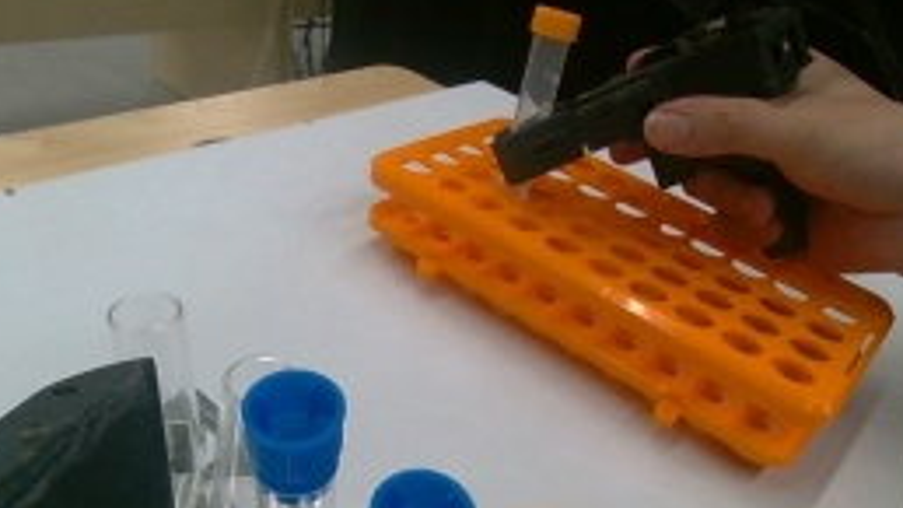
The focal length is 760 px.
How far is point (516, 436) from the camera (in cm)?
31.4
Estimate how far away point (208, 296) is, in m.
0.35
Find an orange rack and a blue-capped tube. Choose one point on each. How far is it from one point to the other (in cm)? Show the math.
Orange rack: at (736, 334), depth ≈ 31.7 cm
Blue-capped tube: at (295, 408), depth ≈ 12.6 cm
Difference across the image ≈ 14.4 cm
Depth difference = 31.7 − 12.6 = 19.1 cm
Distance = √(difference across the image² + depth difference²) = √(14.4² + 19.1²) = 23.9 cm
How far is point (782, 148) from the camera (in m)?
0.31
